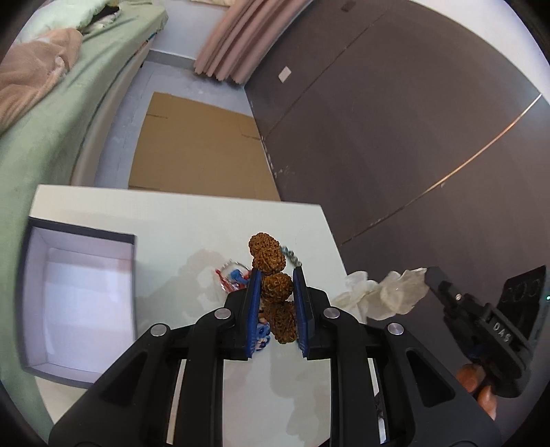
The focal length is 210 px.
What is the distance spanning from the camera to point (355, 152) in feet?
2.38

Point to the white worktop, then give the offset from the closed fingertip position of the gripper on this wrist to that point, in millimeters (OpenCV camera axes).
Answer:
[192,223], offset (-95, -31, 101)

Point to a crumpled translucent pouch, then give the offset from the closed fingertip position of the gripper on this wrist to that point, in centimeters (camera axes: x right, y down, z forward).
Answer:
(388, 292), offset (10.8, 3.4, 4.1)

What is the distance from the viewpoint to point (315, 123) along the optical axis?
89.0 centimetres

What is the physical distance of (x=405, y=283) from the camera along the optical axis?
0.16 meters

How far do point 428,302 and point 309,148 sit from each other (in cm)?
78.9

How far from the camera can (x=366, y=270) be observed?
673 mm

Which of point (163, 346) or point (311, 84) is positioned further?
point (311, 84)

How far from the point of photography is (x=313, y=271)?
0.30 metres

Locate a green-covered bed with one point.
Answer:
[51,113]

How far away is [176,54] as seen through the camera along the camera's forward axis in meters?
1.06

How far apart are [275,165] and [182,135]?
1.664 ft

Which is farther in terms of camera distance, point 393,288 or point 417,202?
point 417,202

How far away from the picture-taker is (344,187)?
767 mm

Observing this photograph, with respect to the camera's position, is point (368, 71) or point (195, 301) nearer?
point (195, 301)

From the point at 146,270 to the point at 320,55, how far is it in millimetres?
1200

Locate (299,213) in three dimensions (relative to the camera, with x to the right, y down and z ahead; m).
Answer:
(0.041, -0.011, 0.348)

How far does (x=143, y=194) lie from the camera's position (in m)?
0.21

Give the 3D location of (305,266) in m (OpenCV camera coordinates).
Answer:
(0.044, 0.067, 0.299)

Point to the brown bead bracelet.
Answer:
[275,292]

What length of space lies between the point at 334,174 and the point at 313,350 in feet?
2.64
